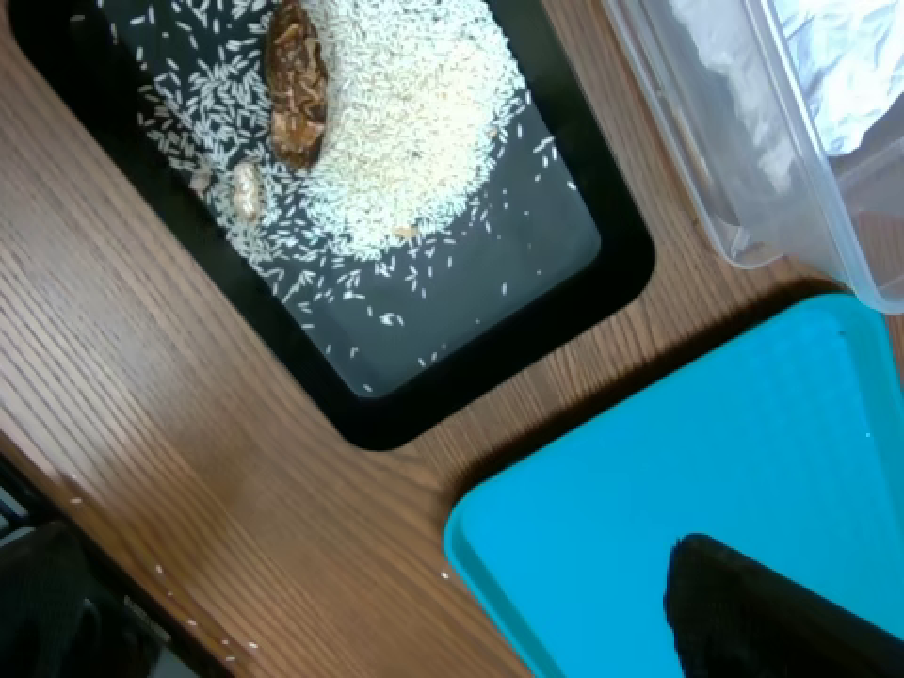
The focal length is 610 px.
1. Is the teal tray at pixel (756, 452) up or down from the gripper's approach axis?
Down.
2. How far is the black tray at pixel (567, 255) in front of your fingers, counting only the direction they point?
0.253 m.
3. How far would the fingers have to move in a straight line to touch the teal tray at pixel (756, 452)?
0.407 m.
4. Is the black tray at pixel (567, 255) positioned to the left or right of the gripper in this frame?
Right.
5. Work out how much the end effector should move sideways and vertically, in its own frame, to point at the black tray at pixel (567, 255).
Right 0.104 m; down 0.034 m.
